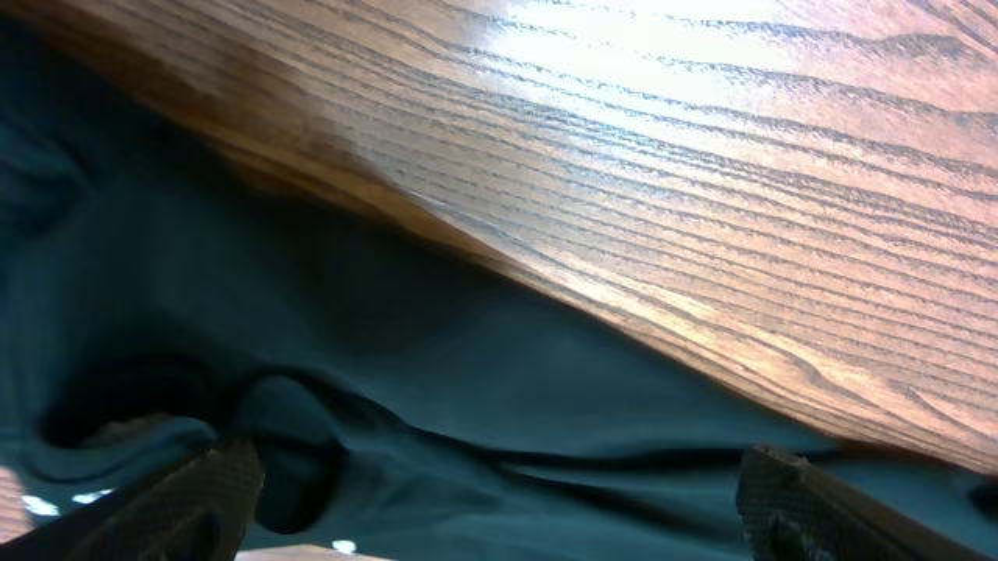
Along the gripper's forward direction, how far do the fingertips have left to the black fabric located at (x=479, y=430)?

103 mm

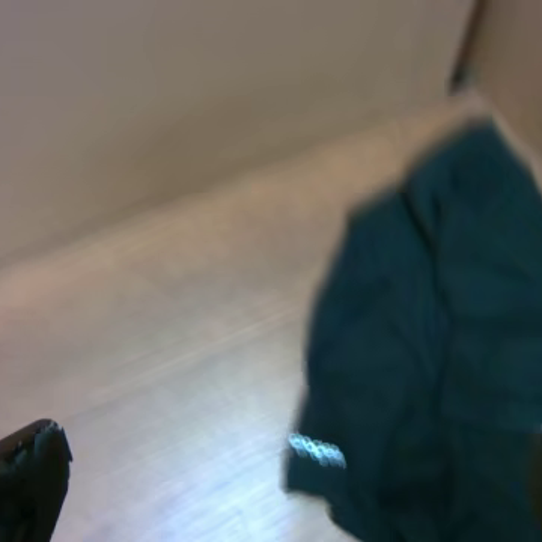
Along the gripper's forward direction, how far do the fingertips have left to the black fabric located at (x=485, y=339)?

264 mm

